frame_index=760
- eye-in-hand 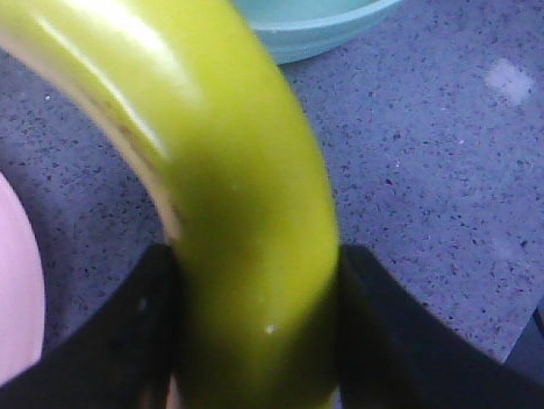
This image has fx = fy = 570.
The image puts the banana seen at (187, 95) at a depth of 0.089 m.
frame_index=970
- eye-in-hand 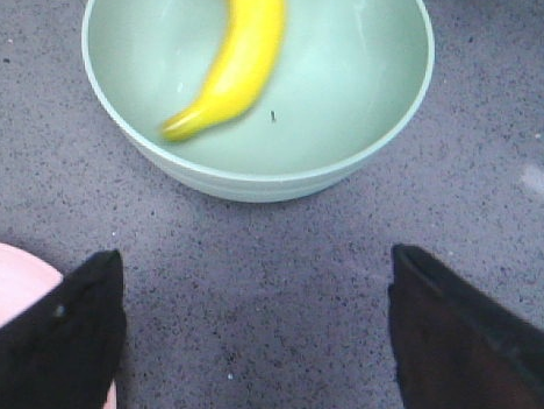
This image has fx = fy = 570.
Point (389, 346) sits 0.341 m from the camera.
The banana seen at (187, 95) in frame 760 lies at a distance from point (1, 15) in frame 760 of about 0.031 m.
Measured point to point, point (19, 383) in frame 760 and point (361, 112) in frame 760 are 0.250 m apart.
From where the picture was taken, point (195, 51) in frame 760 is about 0.089 m away.
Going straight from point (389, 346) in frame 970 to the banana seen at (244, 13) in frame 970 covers 0.213 m.
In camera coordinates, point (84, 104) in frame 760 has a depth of 0.094 m.
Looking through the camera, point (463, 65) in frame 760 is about 0.317 m away.
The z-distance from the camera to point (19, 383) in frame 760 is 0.072 m.
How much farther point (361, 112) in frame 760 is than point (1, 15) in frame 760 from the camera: 0.214 m.
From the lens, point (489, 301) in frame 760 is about 0.288 m away.
